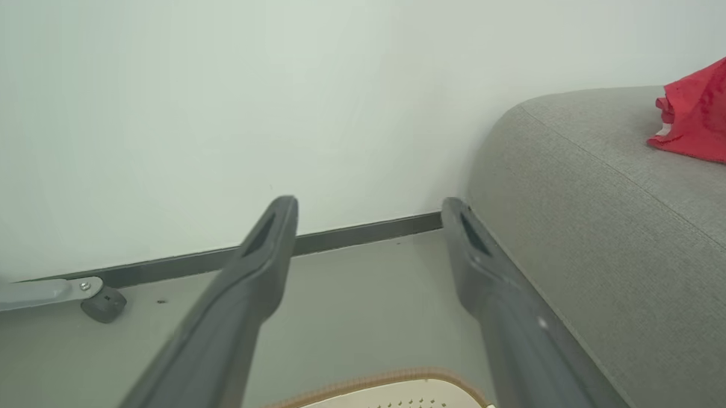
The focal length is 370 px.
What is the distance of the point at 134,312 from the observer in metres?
0.610

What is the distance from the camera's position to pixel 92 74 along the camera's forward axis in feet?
1.489

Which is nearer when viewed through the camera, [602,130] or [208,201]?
[602,130]

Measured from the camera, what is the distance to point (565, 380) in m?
0.070

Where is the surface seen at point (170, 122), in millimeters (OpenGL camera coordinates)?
(-277, 118, -519)

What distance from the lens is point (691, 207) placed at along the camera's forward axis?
375 mm

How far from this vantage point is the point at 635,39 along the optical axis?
0.674 metres

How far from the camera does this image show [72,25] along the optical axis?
41.8 centimetres

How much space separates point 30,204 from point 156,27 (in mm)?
334

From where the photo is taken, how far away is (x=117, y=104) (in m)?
0.483

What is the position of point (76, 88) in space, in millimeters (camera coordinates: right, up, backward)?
(-373, 151, -457)

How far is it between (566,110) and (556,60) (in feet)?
0.516

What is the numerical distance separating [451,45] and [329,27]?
0.664ft

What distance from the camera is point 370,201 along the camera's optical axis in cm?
72.0

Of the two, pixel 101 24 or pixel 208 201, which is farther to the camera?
pixel 208 201

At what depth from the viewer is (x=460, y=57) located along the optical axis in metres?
0.592

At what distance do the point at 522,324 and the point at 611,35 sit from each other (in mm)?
794

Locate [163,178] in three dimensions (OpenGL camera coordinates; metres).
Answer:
(-0.311, 0.040, -0.565)

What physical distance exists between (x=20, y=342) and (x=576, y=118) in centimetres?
93.1

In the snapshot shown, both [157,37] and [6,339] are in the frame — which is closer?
[157,37]

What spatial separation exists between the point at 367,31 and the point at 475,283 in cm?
50.7
